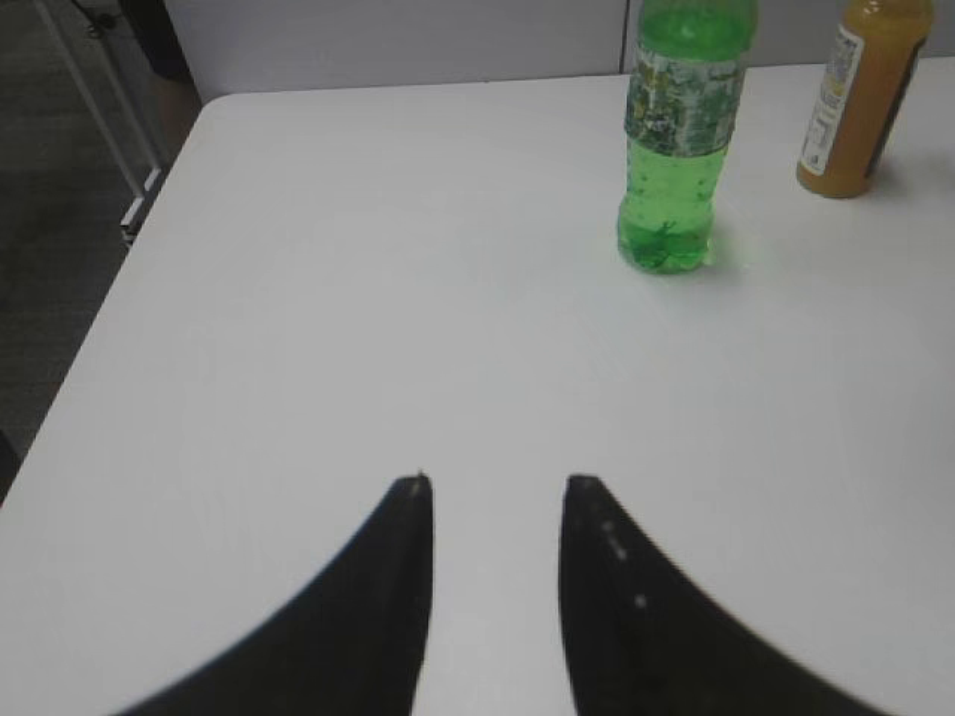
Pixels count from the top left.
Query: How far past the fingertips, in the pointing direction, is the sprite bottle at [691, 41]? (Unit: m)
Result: roughly 0.289 meters
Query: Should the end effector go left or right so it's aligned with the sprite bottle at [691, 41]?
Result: right
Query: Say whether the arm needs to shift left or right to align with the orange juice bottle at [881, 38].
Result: right
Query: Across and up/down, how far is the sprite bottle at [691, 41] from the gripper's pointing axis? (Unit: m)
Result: right: 0.099 meters, then up: 0.082 meters
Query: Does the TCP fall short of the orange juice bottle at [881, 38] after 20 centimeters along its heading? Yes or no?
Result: yes
